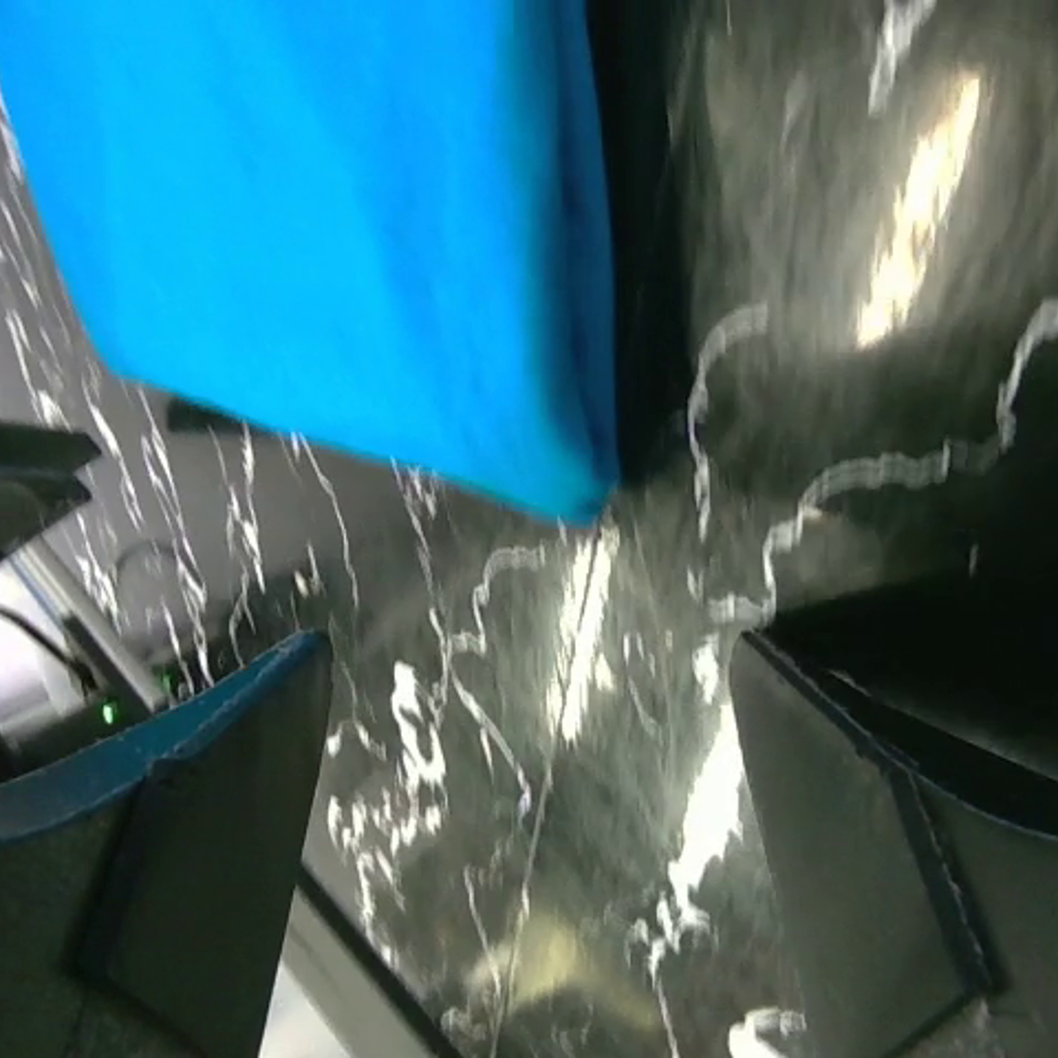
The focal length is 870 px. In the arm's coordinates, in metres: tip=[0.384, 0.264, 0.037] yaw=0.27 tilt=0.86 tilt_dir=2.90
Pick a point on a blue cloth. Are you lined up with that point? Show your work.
Blue cloth: pixel (322, 210)
Where the gripper would land, going straight down: (634, 589)
Offset right in the picture ≈ -0.053 m
Offset up in the picture ≈ 0.068 m
Picture right, in the arm's axes = (cos(yaw), sin(yaw)) = (cos(0.27), sin(0.27)) = (0.964, 0.267)
Picture up, in the arm's axes = (-sin(yaw), cos(yaw)) = (-0.267, 0.964)
Move = offset right × picture right + offset up × picture up = -0.053 × (0.964, 0.267) + 0.068 × (-0.267, 0.964) = (-0.069, 0.051) m
Goal = tip + move = (0.384, 0.264) + (-0.069, 0.051) = (0.315, 0.315) m
Distance to move = √((-0.069)² + 0.051²) = 0.086 m
Lined up (within 0.02 m)? 0.086 ≥ 0.02, so no
